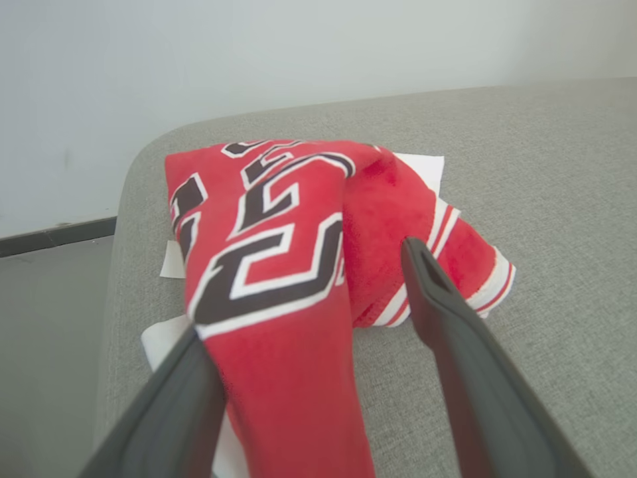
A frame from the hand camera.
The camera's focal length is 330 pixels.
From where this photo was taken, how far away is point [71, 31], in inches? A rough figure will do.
19 inches or so.

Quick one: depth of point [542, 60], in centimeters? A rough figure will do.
It's 72 centimeters away.

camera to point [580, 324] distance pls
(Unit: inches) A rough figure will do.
Its depth is about 7 inches.

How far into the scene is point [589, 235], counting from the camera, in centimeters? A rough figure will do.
Maybe 23 centimeters.

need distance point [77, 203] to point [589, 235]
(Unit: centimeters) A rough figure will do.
Somewhere around 79 centimeters.

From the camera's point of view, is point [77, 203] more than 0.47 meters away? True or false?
true

